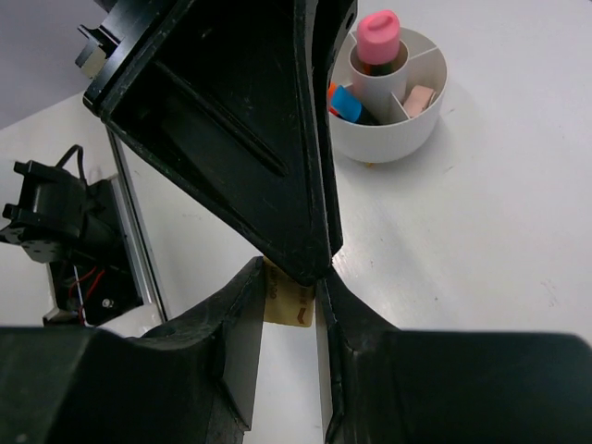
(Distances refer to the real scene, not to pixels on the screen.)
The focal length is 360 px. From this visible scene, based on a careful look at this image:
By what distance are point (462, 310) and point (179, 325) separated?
0.363m

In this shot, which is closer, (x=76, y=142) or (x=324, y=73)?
(x=324, y=73)

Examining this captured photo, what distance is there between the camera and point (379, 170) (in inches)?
18.06

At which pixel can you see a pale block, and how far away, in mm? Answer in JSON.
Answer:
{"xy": [418, 97], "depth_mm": 404}

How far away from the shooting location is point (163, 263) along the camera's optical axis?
460mm

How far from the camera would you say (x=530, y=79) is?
1.557 feet

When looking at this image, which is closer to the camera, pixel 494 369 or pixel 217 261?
pixel 494 369

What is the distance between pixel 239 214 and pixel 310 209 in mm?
23

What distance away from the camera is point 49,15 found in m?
0.495

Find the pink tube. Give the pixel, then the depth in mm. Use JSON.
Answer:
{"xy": [378, 38], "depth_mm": 345}

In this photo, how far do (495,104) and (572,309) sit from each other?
263mm

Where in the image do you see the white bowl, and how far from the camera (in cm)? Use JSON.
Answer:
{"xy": [400, 139], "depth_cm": 39.3}

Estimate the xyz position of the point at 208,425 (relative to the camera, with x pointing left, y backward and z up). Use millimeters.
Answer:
(19, -70, -40)

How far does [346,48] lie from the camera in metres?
0.420

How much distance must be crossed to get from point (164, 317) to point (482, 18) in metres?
0.604

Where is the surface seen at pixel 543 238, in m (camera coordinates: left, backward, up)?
(-0.262, -0.393, -0.021)

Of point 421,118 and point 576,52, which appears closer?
point 421,118

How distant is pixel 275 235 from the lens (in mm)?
118

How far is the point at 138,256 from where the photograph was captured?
462 millimetres

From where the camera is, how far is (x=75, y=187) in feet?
1.265
